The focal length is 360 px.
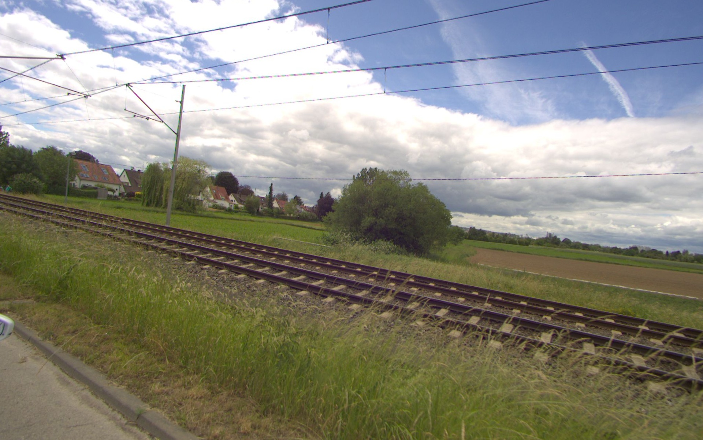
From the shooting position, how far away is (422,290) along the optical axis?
9944 millimetres

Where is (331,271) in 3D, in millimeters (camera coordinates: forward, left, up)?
(11458, 680, -1258)

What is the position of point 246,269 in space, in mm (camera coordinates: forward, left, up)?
(8973, 2655, -944)

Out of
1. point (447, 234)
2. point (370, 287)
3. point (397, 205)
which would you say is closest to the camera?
point (370, 287)

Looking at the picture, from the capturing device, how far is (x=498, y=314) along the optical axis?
7329 mm

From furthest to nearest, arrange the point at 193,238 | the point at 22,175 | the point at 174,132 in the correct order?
1. the point at 22,175
2. the point at 174,132
3. the point at 193,238

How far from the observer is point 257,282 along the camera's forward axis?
27.0 ft

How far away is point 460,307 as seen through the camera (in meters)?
7.69

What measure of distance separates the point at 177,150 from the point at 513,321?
2177 cm

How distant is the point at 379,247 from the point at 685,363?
26384 millimetres

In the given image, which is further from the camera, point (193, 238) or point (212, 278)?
point (193, 238)

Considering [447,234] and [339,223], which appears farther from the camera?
[339,223]

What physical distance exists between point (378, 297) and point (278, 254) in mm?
6961

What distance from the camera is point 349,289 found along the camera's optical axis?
901cm

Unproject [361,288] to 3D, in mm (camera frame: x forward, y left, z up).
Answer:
(8912, -200, -1386)

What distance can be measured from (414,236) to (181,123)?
24.3 m

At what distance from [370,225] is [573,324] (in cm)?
2794

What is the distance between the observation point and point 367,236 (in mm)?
35695

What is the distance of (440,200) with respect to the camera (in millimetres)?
35387

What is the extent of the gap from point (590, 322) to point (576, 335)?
5.84ft

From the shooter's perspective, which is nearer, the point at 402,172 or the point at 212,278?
the point at 212,278

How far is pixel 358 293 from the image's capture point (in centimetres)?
861

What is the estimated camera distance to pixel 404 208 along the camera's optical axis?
3279 cm
